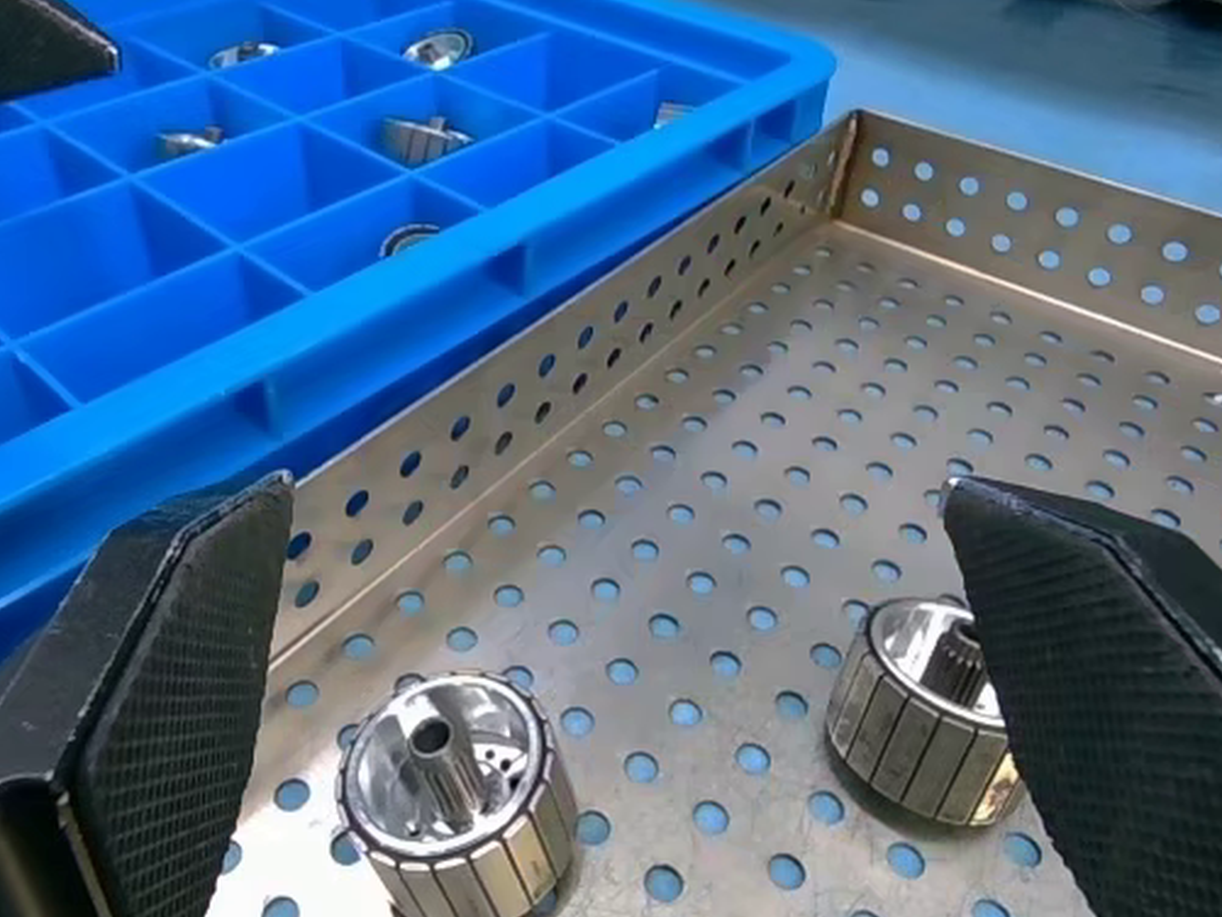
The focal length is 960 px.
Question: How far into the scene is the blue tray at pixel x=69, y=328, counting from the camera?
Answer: 0.209 meters.

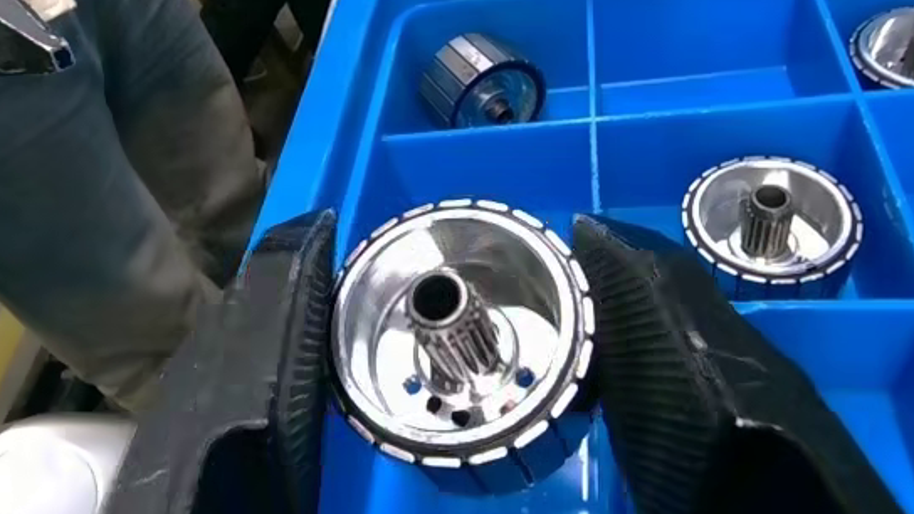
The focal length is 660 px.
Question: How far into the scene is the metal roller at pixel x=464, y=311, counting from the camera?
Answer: 0.080 meters.

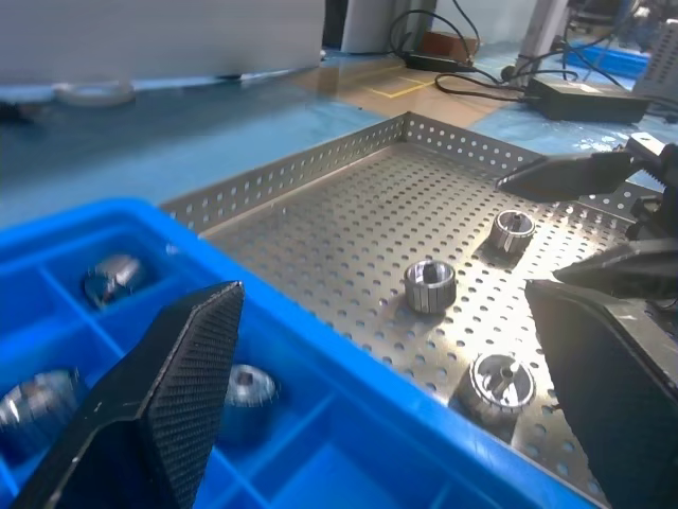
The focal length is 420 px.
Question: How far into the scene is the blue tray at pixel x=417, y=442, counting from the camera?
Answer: 0.159 meters.

